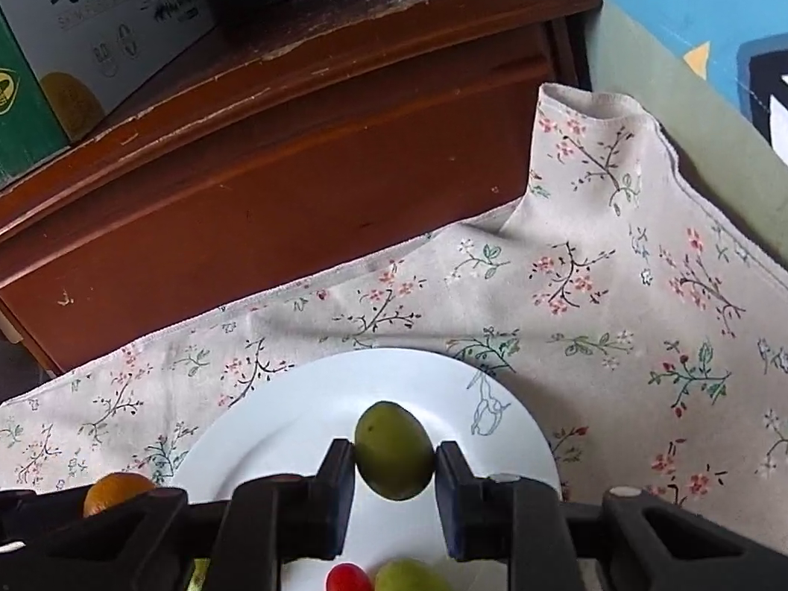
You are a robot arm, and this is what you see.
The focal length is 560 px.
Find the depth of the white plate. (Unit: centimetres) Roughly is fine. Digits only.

30

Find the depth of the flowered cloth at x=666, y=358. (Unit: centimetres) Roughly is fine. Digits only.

25

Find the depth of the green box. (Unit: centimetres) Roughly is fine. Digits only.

23

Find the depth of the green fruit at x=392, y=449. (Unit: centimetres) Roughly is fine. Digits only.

14

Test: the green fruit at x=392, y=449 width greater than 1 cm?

yes

